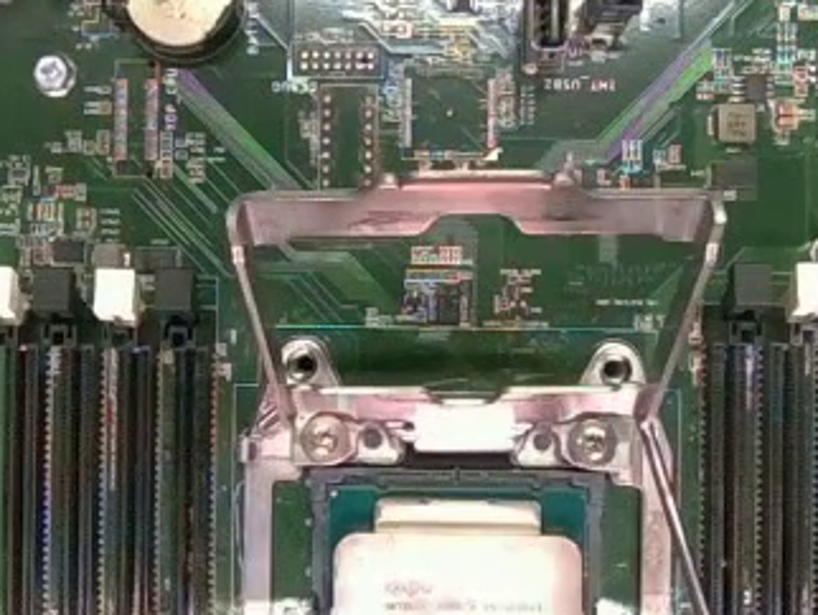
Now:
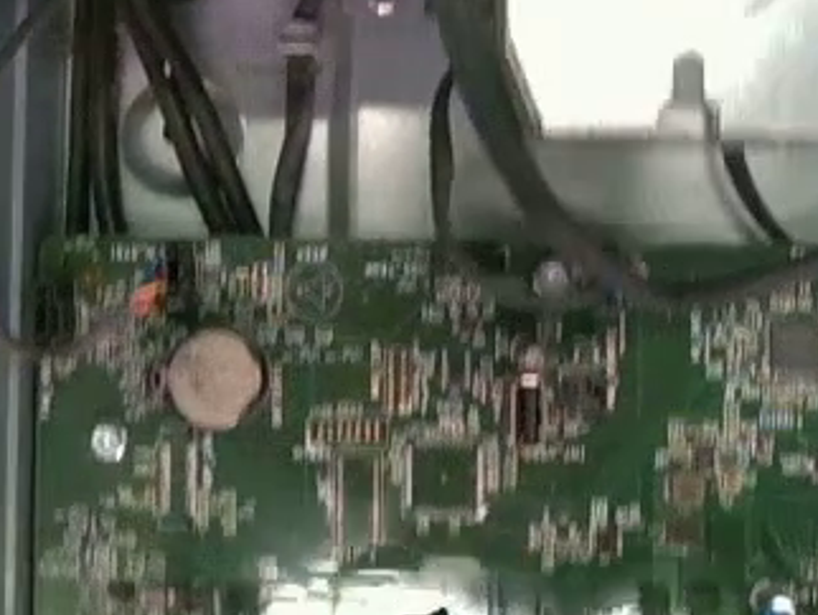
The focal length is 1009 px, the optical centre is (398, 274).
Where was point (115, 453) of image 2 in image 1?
[62, 86]
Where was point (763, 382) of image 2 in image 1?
out of view
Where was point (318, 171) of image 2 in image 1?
out of view
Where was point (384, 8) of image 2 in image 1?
out of view
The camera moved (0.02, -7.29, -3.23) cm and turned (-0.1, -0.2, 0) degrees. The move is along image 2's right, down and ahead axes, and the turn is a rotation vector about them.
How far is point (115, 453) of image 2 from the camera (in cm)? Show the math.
Match in image 1: (62, 86)
Lens distortion: small
Without the rotation = (62, 86) rotated by (0.1, 0.2, 0) degrees = (66, 84)
Shift in y = 84 - 453 = -369 px
Pixels from centre = 84 - 274 = -190 px
Depth = (focal length · move down - pixels from centre · move ahead) / shift = (1009 · (-7.29) - (-190) · (-3.23)) / (-369) = (-7355.61 - 613.7) / (-369) = -7969.31 / (-369) = 21.6 cm
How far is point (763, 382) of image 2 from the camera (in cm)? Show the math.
Match in image 1: out of view, so can't triangulate
Depth ≈ 21.4 cm
